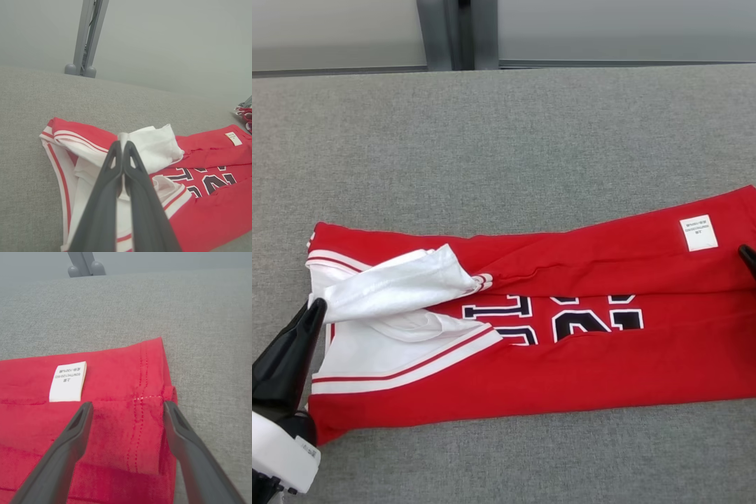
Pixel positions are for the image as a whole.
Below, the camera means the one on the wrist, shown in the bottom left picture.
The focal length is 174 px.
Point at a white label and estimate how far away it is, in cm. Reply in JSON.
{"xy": [68, 381], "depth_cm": 13.4}
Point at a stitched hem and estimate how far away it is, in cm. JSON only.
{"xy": [143, 398], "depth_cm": 11.3}
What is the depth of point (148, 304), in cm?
19.6
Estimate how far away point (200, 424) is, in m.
0.117
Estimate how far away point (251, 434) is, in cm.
10.8
